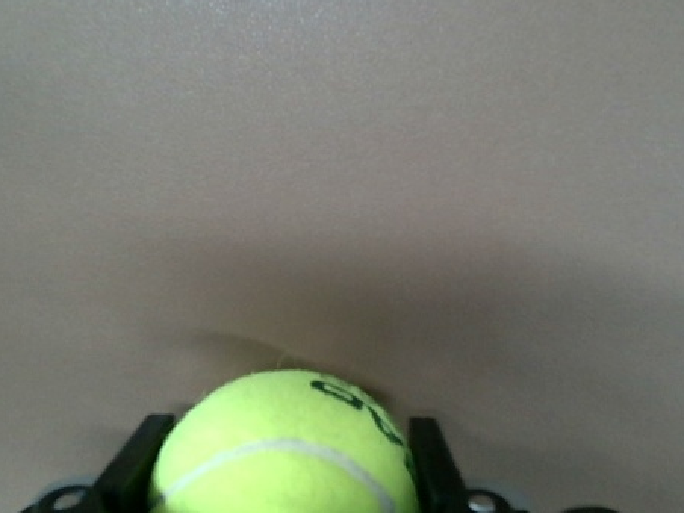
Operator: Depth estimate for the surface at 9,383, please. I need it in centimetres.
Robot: 15.9 centimeters or so.
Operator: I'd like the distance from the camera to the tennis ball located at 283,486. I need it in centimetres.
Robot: Approximately 11.8 centimeters.
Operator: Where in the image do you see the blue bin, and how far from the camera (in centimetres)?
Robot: No blue bin in view, so I can't say.
